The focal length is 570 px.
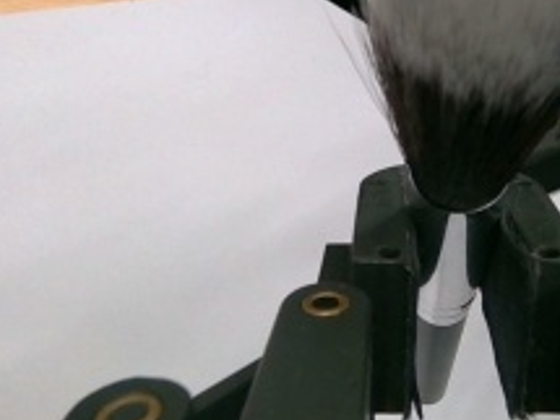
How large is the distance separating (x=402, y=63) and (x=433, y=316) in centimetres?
5.4

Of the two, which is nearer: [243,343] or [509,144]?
[509,144]

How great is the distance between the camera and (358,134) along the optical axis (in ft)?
1.296

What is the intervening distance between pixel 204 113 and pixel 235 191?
7.6 cm

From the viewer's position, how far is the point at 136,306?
25.5 cm

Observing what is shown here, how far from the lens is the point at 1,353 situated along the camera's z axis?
0.229 m

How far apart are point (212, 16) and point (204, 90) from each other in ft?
0.395

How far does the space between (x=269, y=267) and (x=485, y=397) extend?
0.119 m

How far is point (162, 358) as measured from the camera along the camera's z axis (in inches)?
9.38

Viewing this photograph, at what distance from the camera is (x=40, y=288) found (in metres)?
0.253

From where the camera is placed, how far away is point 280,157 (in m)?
0.355

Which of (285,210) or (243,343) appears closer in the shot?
(243,343)

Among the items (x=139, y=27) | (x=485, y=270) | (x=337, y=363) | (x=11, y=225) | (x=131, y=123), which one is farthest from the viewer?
(x=139, y=27)

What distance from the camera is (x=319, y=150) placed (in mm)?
370

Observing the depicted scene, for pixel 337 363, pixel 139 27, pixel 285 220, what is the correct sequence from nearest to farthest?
pixel 337 363 < pixel 285 220 < pixel 139 27

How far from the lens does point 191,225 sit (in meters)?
0.297

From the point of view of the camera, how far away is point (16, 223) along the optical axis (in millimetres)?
277

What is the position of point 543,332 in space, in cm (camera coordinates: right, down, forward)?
(3.6, 1.7, 7.3)

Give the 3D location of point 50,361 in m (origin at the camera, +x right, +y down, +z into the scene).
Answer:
(-0.082, 0.055, 0.230)

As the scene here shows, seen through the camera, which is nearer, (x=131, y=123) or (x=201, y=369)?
(x=201, y=369)

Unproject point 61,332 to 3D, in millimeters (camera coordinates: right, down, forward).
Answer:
(-82, 47, 240)

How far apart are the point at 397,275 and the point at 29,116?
305mm

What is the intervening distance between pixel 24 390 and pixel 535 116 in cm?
20.8
